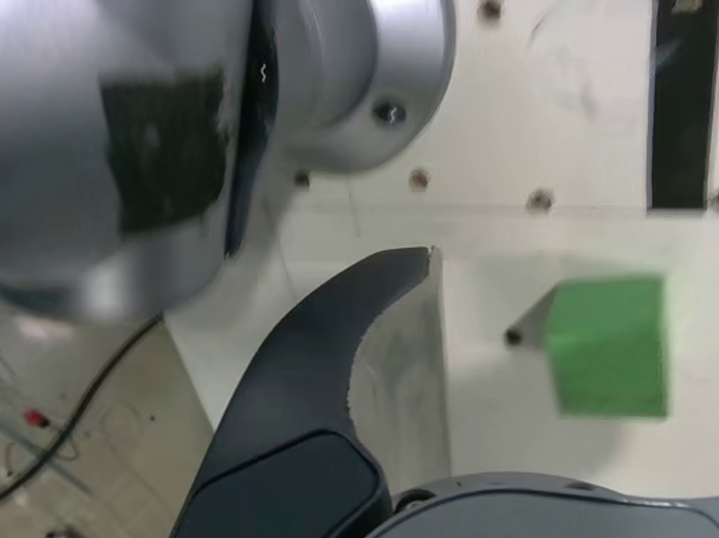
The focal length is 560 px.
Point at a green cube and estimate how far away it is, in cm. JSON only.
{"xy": [608, 347], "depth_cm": 19.5}
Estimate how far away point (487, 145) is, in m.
0.215
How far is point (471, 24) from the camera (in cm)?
19.5
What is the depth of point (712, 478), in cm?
25.8
